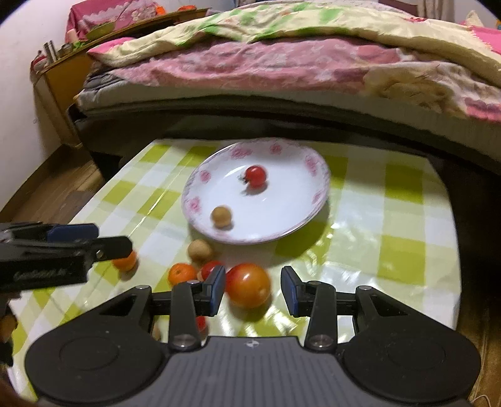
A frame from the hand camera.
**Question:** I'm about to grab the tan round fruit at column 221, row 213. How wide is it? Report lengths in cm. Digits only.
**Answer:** 2.3

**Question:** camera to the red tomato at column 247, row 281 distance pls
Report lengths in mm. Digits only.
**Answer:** 194

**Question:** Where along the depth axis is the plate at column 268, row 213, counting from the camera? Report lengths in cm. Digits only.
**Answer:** 27.8

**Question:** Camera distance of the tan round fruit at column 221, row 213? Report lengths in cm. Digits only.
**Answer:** 26.3

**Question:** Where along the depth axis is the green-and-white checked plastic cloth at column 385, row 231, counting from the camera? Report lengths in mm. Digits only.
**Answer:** 234

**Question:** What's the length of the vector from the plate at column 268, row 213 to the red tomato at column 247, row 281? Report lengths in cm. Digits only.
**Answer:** 10.5

